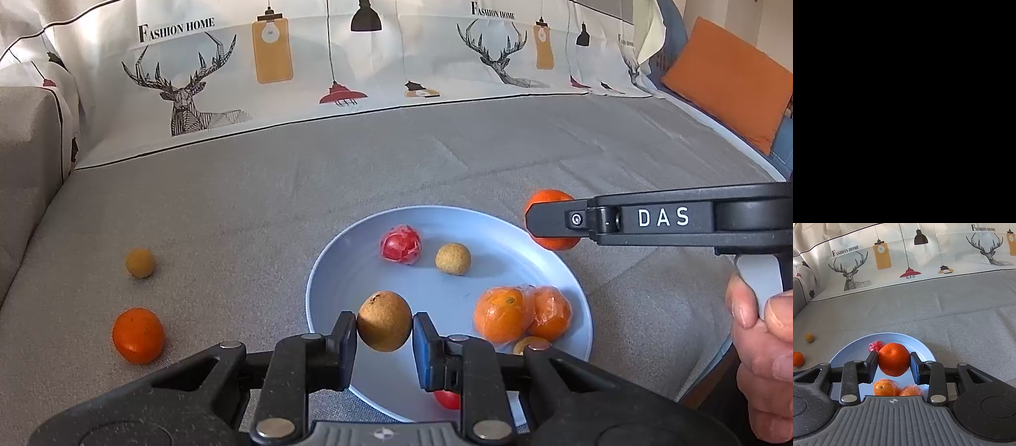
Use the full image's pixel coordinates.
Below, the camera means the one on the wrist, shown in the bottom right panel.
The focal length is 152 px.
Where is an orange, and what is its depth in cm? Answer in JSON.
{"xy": [894, 359], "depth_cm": 12.4}
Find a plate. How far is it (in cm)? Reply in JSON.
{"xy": [922, 345], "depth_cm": 25.1}
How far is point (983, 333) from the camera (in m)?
0.266
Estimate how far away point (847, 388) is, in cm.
6.5
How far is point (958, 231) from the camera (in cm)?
49.6
